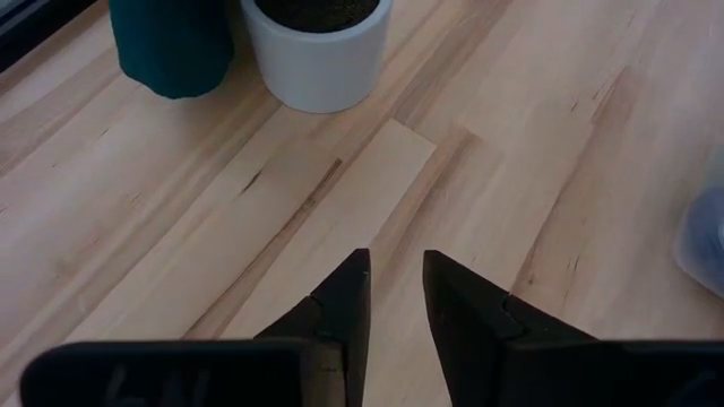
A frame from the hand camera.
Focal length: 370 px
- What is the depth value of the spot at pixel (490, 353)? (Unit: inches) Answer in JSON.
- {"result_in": 2.4}
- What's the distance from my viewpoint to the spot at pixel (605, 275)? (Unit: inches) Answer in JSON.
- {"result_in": 9.8}
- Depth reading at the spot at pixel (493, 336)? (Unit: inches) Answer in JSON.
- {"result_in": 2.4}
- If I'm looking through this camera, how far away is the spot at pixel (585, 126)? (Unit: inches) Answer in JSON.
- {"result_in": 11.3}
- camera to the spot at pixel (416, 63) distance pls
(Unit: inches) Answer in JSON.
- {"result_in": 11.6}
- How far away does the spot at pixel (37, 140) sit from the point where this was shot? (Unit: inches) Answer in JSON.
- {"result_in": 9.8}
